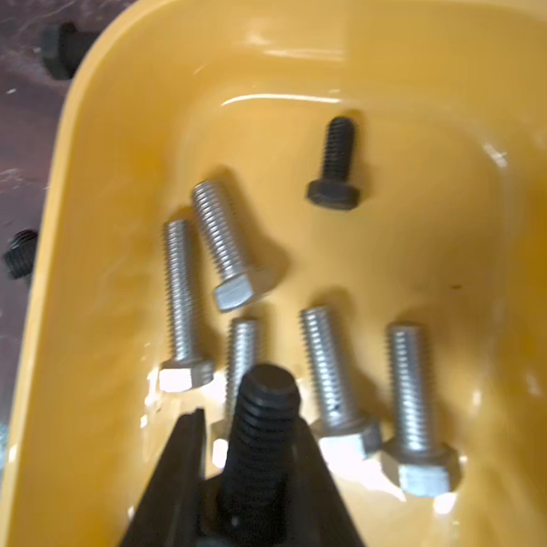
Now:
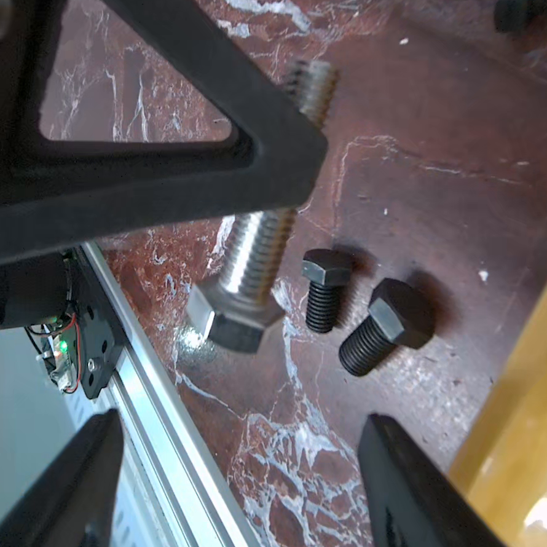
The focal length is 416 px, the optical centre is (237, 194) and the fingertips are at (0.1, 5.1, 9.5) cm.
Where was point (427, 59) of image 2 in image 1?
[29, 104]
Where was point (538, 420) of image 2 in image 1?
[126, 347]
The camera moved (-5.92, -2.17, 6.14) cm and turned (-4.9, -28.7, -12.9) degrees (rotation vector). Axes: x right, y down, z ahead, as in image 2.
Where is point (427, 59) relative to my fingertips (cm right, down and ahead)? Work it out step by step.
Same point in image 1: (29, 104)
Lens distortion: small
Without the rotation = (29, 104) rotated by (4.9, 28.7, 12.9) degrees = (276, 57)
Parallax in x = 276 - 427 = -151 px
Pixels from centre = 276 - 237 = 39 px
Depth = (focal length * move right - pixels from centre * move ahead) / parallax = (416 * (-5.92) - 39 * 6.14) / (-151) = (-2462.72 - 239.46) / (-151) = -2702.18 / (-151) = 17.9 cm
Right of the camera ~ 8.2 cm
Down from the camera ~ -5.4 cm
From the fingertips = (right, down, depth) - fingertips = (8.2, -5.4, 17.9) - (0.1, 5.1, 9.5) = (8.1, -10.5, 8.4) cm
If I closed now, would that point be between the fingertips? no
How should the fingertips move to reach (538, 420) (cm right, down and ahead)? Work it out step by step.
Same point in image 1: (126, 347)
Lens distortion: small
Without the rotation = (126, 347) rotated by (4.9, 28.7, 12.9) degrees = (311, 301)
Parallax in x = 311 - 538 = -227 px
Pixels from centre = 311 - 237 = 74 px
Depth = (focal length * move right - pixels from centre * move ahead) / parallax = (416 * (-5.92) - 74 * 6.14) / (-227) = (-2462.72 - 454.36) / (-227) = -2917.08 / (-227) = 12.9 cm
Right of the camera ~ 9.4 cm
Down from the camera ~ 6.6 cm
From the fingertips = (right, down, depth) - fingertips = (9.4, 6.6, 12.9) - (0.1, 5.1, 9.5) = (9.3, 1.5, 3.4) cm
If I closed now, would that point be between the fingertips? no
